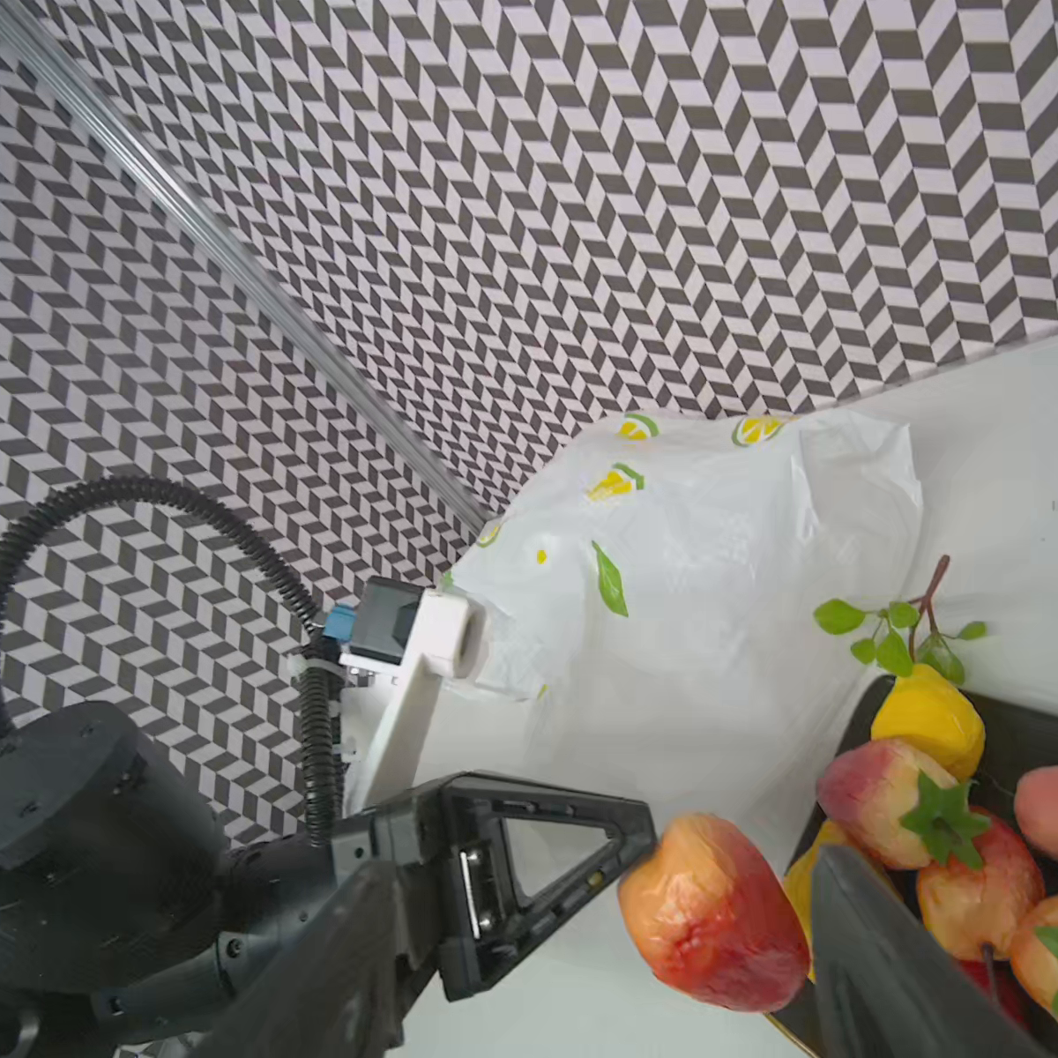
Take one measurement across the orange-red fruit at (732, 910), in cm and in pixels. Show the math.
True span ≈ 5.6 cm
Opposite edges: (649, 966), (779, 879)
Span in pixels = sqrt((779 - 649)^2 + (966 - 879)^2) = 156 px
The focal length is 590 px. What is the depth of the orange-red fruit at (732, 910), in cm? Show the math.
Depth = focal length * true span / span in pixels = 590 * 5.6 / 156 = 21.2 cm
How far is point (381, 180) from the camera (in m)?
0.64
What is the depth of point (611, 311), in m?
0.66
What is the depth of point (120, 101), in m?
0.70
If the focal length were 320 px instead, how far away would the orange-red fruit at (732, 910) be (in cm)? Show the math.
Depth = focal length * true span / span in pixels = 320 * 5.6 / 156 = 11.5 cm
